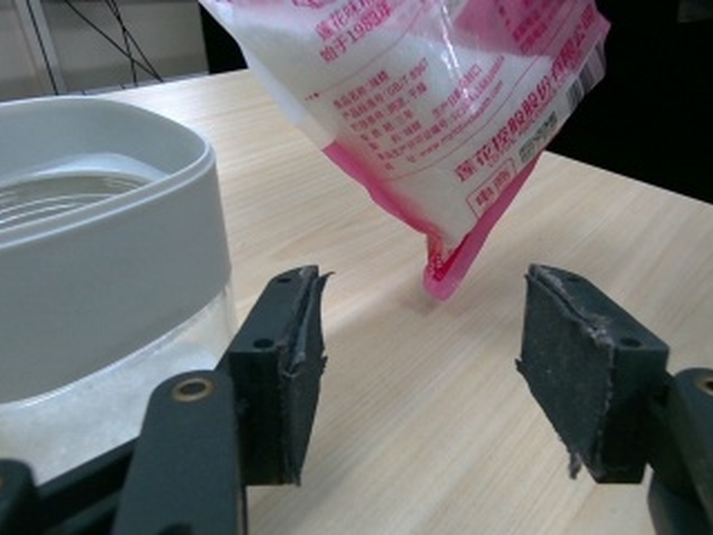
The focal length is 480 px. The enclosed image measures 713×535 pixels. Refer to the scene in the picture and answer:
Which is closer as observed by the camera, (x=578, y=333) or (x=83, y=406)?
(x=578, y=333)

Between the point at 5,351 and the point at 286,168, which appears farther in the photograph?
the point at 286,168

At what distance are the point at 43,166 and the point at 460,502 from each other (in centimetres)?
16.1

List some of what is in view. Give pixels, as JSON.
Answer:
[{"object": "bag", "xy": [437, 110]}]

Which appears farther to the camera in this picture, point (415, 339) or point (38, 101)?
point (415, 339)

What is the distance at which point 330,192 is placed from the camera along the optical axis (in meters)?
0.328

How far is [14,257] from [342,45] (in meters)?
0.111

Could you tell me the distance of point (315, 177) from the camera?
34.7 centimetres

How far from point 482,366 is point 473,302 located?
4.4 cm

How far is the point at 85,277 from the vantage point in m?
0.096

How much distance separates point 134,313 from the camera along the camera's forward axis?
107 mm

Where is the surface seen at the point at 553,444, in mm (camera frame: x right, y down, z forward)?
(71, 64, 169)

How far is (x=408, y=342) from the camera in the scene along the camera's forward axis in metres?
0.209

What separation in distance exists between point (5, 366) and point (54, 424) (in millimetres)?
28

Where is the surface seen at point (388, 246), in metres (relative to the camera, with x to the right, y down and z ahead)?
(0.019, -0.012, 0.274)

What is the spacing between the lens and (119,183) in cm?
14.3

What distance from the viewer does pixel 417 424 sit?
0.174 meters

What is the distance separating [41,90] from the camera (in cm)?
141.1
